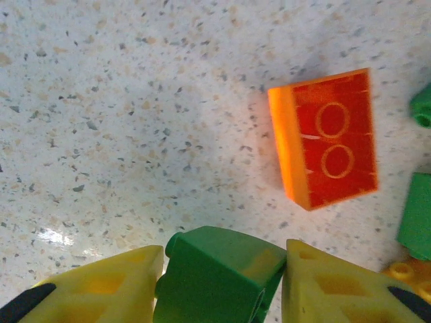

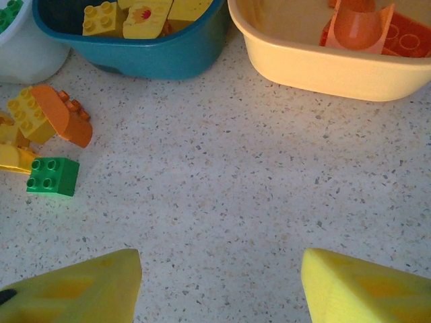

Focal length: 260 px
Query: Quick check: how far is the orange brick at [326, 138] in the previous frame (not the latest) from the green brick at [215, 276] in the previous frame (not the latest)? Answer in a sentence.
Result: The direct distance between the orange brick at [326, 138] in the previous frame (not the latest) and the green brick at [215, 276] in the previous frame (not the latest) works out to 6.3 cm.
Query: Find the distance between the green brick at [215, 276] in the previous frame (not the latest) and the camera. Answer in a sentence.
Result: The camera depth at the green brick at [215, 276] in the previous frame (not the latest) is 7.2 cm.
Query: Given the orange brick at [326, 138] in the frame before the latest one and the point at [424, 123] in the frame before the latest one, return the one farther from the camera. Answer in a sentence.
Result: Given the orange brick at [326, 138] in the frame before the latest one and the point at [424, 123] in the frame before the latest one, the farther one from the lens is the point at [424, 123] in the frame before the latest one.
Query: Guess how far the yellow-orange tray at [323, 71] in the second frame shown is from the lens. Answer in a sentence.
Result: The camera depth at the yellow-orange tray at [323, 71] in the second frame shown is 17.4 cm.
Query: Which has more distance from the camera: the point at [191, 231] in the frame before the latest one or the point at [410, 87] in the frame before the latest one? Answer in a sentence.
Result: Depth comparison of the point at [410, 87] in the frame before the latest one and the point at [191, 231] in the frame before the latest one: the farther is the point at [410, 87] in the frame before the latest one.
